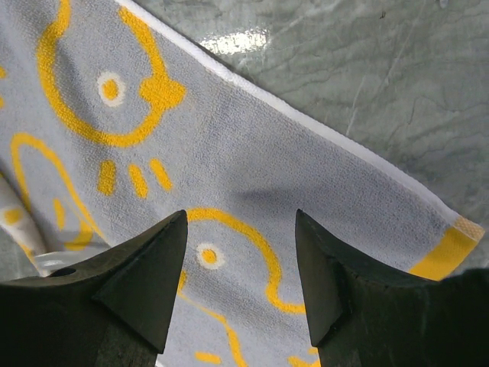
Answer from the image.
1. How big is the sideways gap from the hand to the towel at pixel x=127, y=129, and which way?
Left by 2.7 inches.
2. Question for the scene: gripper goes 1 inch ahead in its facing direction — is the towel at pixel x=127, y=129 still beyond it? Write 1 for yes and 0 for no.
1
